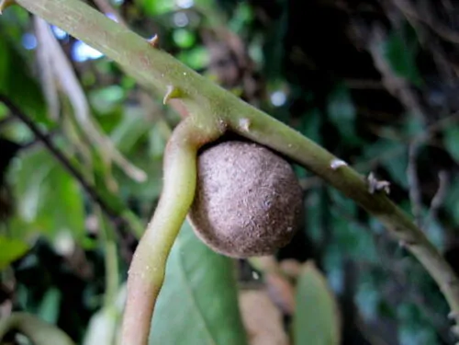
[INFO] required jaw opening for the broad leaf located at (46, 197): 0.045 meters.
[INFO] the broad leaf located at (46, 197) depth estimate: 0.442 meters.
